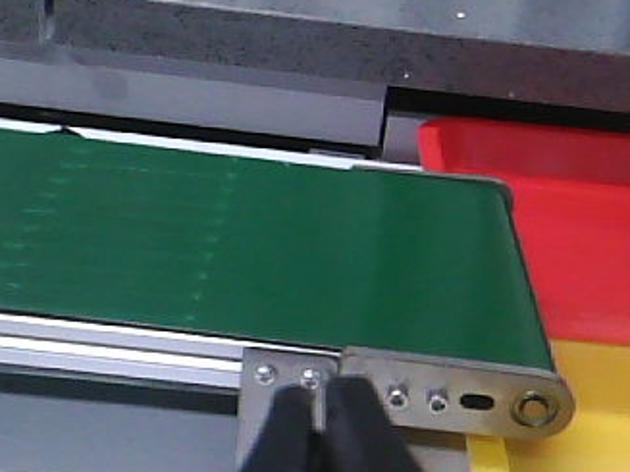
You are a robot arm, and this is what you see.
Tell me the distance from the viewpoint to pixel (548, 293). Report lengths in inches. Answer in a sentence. From where the picture was taken, pixel (548, 293) is about 19.9 in away.
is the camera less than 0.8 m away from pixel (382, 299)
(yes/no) Yes.
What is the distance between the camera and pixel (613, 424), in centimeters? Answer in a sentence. In camera coordinates, pixel (613, 424) has a depth of 41.1 cm.
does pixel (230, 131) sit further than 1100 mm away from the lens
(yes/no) No.
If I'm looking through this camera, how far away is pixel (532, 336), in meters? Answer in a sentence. The z-distance from the camera to pixel (532, 336) is 0.344 m.
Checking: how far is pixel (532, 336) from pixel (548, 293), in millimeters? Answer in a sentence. Pixel (532, 336) and pixel (548, 293) sit about 168 mm from each other.
